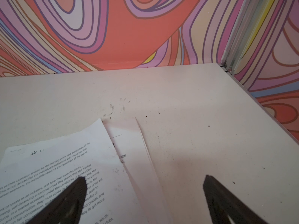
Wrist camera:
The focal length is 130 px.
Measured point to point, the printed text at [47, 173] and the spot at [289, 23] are 484 millimeters apart.
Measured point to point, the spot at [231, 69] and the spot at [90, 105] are 418 millimeters apart.
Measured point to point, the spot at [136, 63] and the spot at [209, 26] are 224 millimeters apart.
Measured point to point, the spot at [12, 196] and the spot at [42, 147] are 67 millimeters apart.
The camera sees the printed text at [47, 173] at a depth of 172 millimeters.
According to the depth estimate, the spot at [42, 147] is 199 millimeters from the camera.
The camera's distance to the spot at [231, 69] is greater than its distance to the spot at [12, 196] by 250 millimeters.
